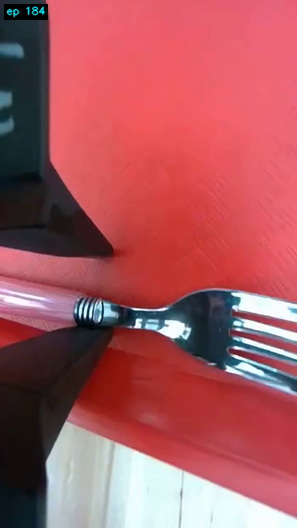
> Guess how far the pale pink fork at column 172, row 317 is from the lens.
9.3 cm.
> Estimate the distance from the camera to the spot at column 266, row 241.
8.8 cm.
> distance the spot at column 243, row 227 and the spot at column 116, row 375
6.7 cm.
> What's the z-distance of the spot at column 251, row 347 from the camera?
8.5 cm.
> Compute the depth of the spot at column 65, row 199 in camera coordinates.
6.5 cm.
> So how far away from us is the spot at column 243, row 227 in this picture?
9.1 cm.
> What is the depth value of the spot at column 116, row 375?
9.4 cm.
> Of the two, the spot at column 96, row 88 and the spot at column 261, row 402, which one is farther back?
The spot at column 96, row 88.
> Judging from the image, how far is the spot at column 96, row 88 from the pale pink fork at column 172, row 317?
10.1 cm.
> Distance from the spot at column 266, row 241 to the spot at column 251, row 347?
3.4 cm.
